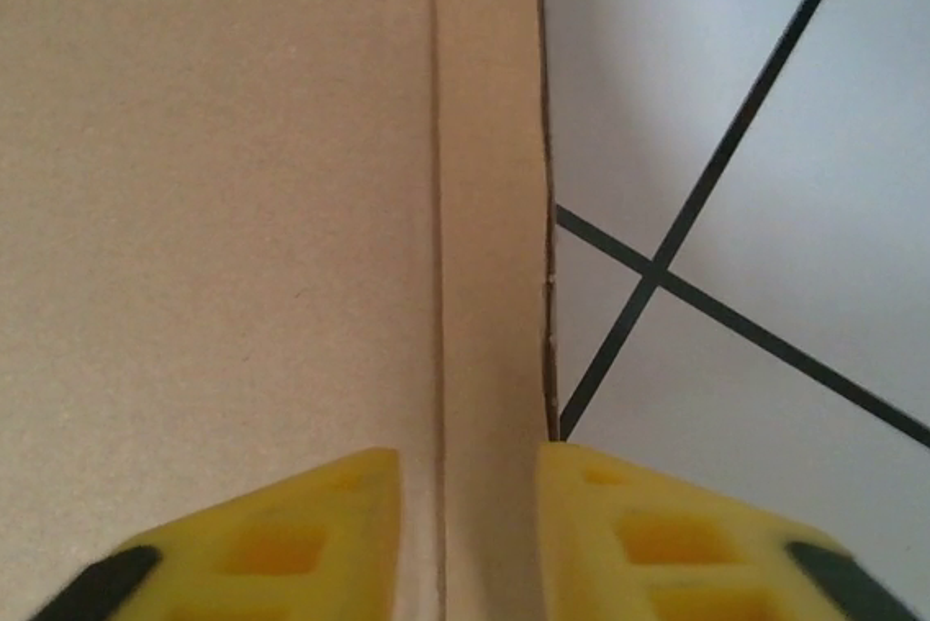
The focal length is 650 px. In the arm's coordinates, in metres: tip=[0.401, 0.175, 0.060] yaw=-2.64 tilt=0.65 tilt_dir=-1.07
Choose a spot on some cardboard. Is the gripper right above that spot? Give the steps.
Cardboard: pixel (243, 205)
Where the gripper would land: (467, 448)
Error right in the image ≈ -0.050 m
Error up in the image ≈ 0.052 m
Image right, in the arm's axes = (cos(yaw), sin(yaw)) = (cos(-2.64), sin(-2.64)) = (-0.877, -0.481)
Image up, in the arm's axes = (-sin(yaw), cos(yaw)) = (0.481, -0.877)
Move = error right · image right + error up · image up = -0.050 · (-0.877, -0.481) + 0.052 · (0.481, -0.877) = (0.069, -0.022) m
Goal = tip + move = (0.401, 0.175) + (0.069, -0.022) = (0.470, 0.153) m
Length of the move = √(0.069² + (-0.022)²) = 0.072 m
Lined up (within 0.02 m)? 0.072 ≥ 0.02, so no
